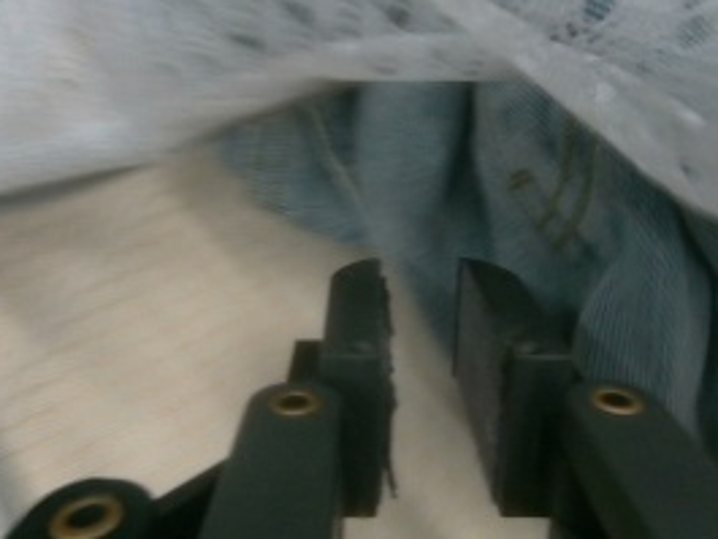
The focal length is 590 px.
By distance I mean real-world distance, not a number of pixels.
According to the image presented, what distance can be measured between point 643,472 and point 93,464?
11.1 centimetres

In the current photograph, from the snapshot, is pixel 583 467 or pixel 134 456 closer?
pixel 583 467

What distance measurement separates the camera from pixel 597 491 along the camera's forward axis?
0.061 metres

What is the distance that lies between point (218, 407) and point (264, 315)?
2.2 centimetres

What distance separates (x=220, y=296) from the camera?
0.125m

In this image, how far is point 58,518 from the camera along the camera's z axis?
5.4cm

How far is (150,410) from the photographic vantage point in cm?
13.6

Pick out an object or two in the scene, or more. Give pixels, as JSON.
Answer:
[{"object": "lifted mesh", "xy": [608, 25]}, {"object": "garment", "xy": [608, 228]}]

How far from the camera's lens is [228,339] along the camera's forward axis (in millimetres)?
122

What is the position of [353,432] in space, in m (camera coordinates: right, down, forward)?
(-0.001, 0.020, 0.074)

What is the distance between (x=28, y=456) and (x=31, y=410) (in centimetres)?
1.0

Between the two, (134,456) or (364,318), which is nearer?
(364,318)

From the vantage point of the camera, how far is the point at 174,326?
0.126 meters

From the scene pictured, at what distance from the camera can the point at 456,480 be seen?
0.380 feet

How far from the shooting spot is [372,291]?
0.086 metres

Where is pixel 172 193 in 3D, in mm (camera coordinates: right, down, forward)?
(-45, -18, 143)
